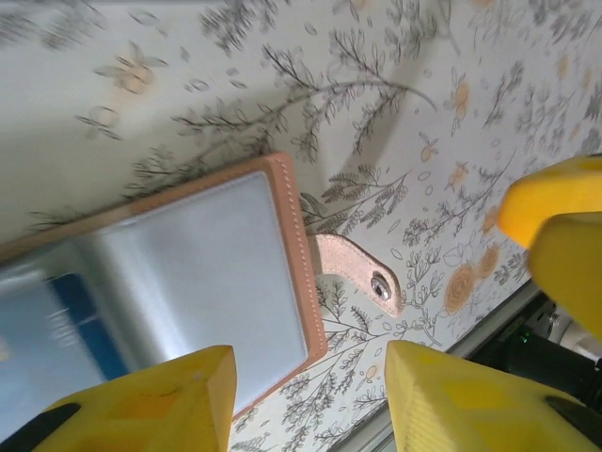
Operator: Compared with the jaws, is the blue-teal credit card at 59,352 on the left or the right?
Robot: left
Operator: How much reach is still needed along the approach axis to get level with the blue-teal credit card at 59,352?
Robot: approx. 5 millimeters
